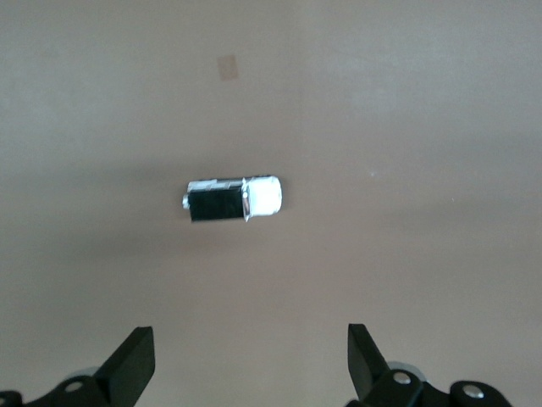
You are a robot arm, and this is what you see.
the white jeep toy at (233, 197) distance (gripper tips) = 0.280 m.
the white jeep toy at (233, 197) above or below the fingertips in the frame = Above.
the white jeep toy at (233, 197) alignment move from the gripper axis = Left 0.043 m, up 0.051 m.
